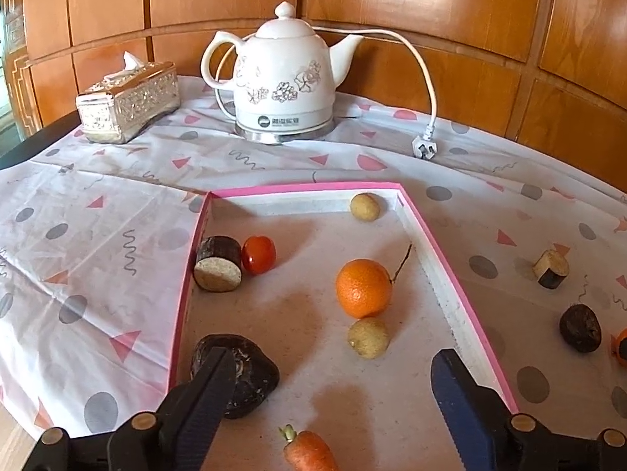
Question: If pixel size alone were used to judge real size, would that method overestimate or underestimate the white kettle relative to the tomato @ x=258, y=254?
Answer: underestimate

Question: Would the lens need a shorter focus distance for the white kettle than for the tomato @ x=258, y=254?
Answer: no

Question: If one were laid flat on top of the other, which could end up completely hidden from above, the tomato @ x=258, y=254 or the tissue box @ x=128, y=101?
Answer: the tomato

Question: To describe the tomato @ x=258, y=254 compared to the tissue box @ x=128, y=101 in real life, which word is inaccurate, smaller or bigger?
Answer: bigger

Question: Which has less clearance from the photo's bottom edge, the white kettle or the tomato @ x=258, y=254?
Answer: the tomato

Question: If I flick the tissue box @ x=128, y=101 sideways toward whichever left-or-right border of the image is farthest, does it go right or left?
Answer: right

